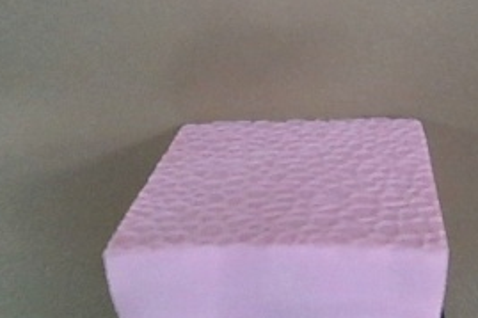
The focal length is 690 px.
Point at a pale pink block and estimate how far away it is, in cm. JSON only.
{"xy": [267, 230], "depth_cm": 12.0}
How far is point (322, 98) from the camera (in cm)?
16.9
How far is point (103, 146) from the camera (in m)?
0.173
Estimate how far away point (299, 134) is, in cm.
16.1
